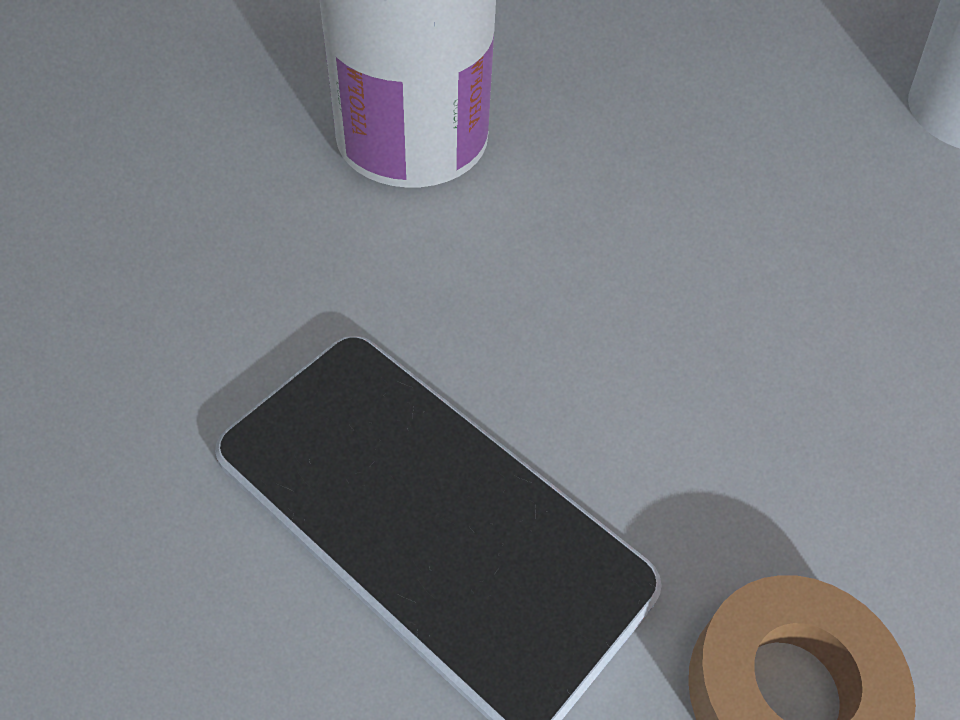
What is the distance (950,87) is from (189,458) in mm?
367

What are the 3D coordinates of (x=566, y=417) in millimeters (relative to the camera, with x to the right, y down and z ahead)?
(32, 22, 346)

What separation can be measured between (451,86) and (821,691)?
10.00 inches

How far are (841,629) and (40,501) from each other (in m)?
0.267

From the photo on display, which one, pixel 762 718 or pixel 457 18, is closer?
pixel 762 718

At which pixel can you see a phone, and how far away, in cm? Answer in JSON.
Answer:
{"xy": [441, 531], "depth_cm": 30.9}

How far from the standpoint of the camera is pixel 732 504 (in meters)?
0.328

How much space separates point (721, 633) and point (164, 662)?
0.173 m

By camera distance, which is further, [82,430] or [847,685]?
[82,430]

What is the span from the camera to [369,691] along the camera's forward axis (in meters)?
0.287

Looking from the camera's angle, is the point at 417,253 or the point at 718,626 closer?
the point at 718,626

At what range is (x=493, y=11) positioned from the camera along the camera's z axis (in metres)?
0.361

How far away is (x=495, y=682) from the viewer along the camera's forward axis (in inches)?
11.08

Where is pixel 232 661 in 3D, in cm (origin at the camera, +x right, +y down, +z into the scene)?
(-7.8, 9.5, 29.0)

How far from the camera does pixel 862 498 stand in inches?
13.04

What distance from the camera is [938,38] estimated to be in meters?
0.418

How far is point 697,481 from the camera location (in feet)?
1.091

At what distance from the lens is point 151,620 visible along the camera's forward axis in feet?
0.973
